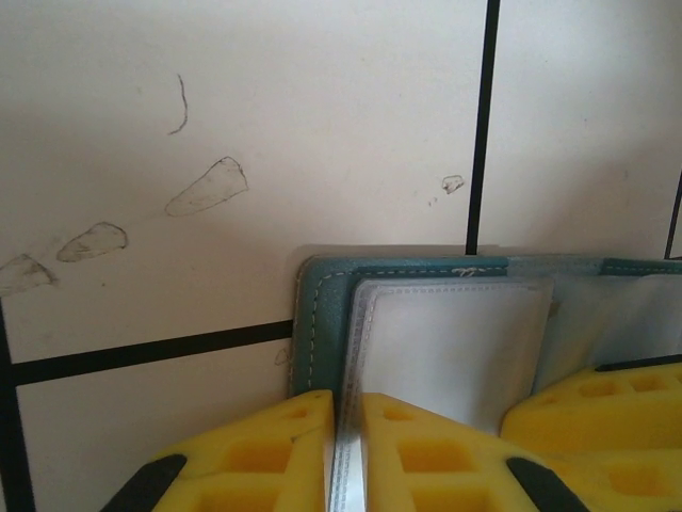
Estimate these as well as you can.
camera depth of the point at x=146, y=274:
7 centimeters
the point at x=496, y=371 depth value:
12 centimeters
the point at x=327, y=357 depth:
9 centimeters
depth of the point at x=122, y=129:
7 centimeters
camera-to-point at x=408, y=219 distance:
10 centimeters
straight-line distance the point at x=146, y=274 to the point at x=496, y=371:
9 centimeters
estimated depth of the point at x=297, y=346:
9 centimeters
